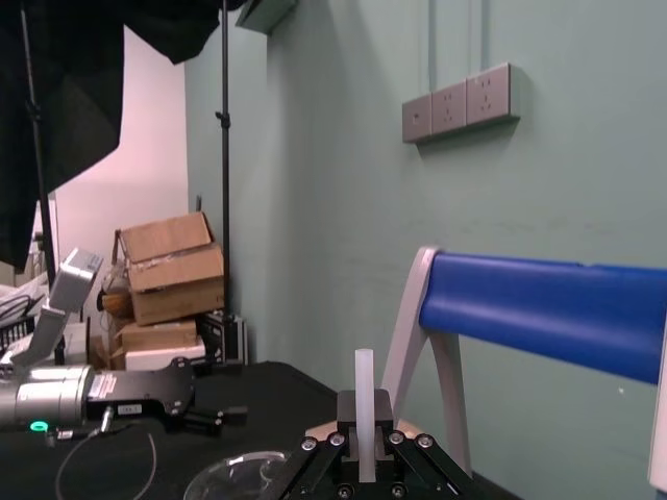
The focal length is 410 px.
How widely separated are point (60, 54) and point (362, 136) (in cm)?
85.6

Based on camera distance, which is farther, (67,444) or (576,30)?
(576,30)

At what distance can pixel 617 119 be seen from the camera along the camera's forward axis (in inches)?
23.04

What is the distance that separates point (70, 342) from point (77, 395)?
1.02 m

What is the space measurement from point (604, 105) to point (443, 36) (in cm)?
37.8

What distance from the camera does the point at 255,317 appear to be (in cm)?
173.1

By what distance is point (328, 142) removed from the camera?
1.21 metres

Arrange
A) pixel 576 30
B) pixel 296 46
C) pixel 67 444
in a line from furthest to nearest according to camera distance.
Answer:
pixel 296 46 → pixel 576 30 → pixel 67 444

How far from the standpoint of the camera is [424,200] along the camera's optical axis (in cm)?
90.4

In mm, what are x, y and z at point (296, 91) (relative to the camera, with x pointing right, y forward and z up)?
(-136, 1358, 550)

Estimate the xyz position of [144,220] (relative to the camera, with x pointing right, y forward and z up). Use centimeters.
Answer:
(-116.9, 247.3, 22.0)

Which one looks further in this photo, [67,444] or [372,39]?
[372,39]

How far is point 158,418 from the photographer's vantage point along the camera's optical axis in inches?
15.69

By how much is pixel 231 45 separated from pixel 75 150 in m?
1.00

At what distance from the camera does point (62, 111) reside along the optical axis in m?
1.12

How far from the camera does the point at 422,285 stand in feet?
1.21

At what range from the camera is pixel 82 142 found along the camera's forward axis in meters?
1.14

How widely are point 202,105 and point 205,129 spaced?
0.498 feet

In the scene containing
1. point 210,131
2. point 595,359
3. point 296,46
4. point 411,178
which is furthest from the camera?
point 210,131

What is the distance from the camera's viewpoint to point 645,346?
0.24 meters

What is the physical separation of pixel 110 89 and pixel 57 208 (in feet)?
4.58

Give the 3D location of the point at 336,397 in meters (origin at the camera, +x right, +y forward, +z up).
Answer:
(-0.003, 0.700, -0.241)

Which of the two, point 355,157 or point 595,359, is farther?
point 355,157
